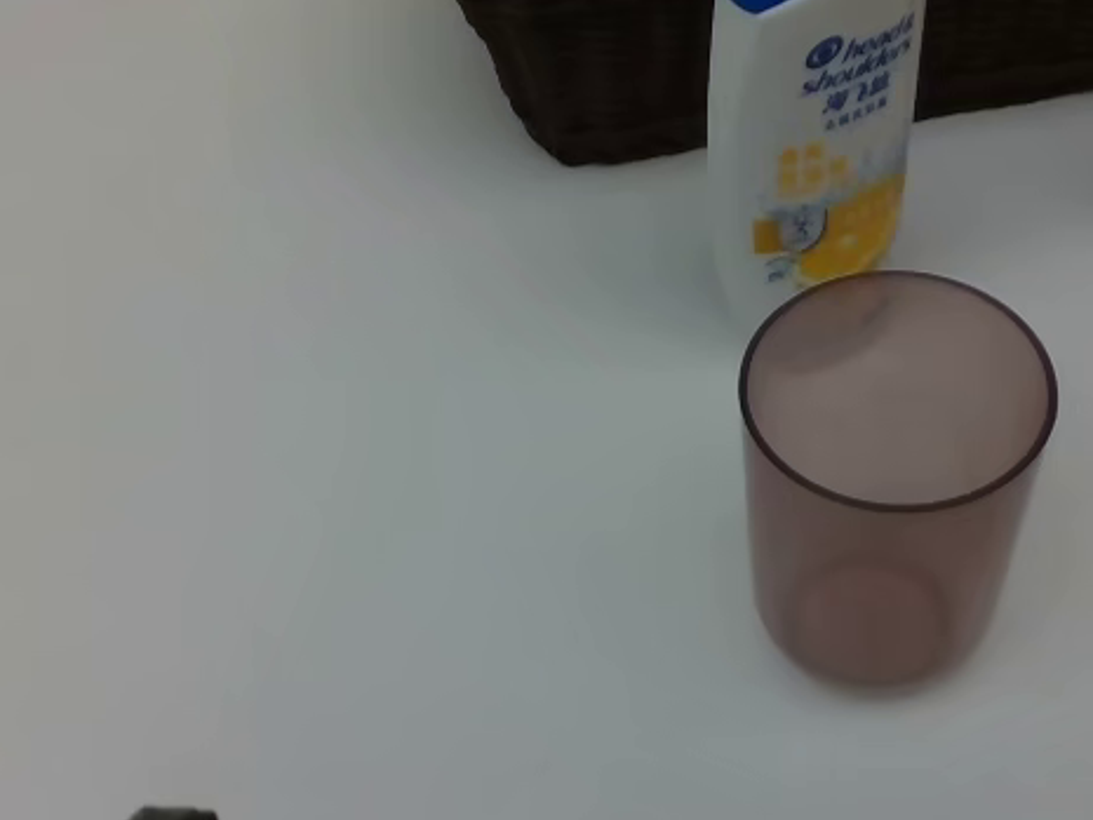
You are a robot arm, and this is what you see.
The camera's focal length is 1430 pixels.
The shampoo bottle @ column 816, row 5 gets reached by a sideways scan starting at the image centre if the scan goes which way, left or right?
right
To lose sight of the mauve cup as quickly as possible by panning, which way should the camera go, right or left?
left
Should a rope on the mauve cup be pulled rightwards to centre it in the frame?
no
